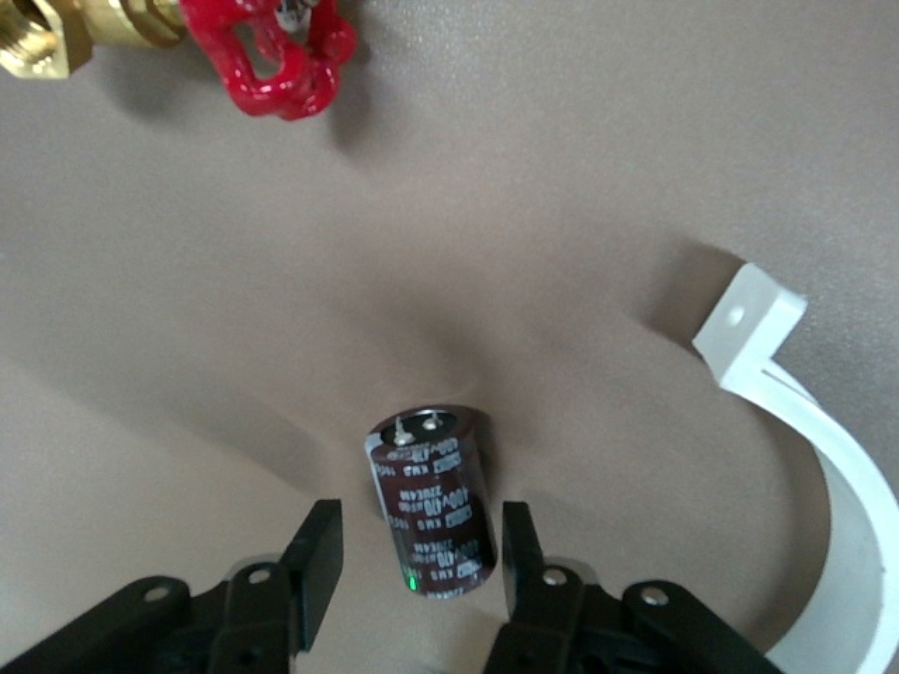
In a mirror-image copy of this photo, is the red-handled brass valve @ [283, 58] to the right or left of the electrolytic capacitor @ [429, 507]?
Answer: right
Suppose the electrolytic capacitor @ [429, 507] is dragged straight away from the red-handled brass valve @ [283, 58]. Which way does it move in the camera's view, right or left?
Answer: right
